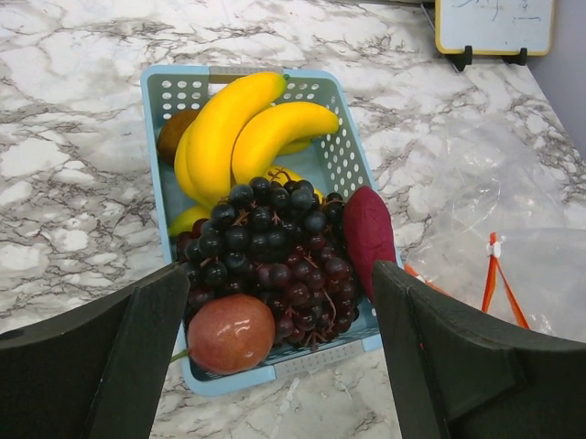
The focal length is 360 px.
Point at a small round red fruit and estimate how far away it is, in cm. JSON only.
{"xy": [231, 332], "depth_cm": 24.8}
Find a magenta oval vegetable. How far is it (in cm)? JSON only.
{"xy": [366, 229], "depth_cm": 31.6}
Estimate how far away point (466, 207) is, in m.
0.511
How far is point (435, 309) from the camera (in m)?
0.092
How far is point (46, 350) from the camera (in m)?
0.064
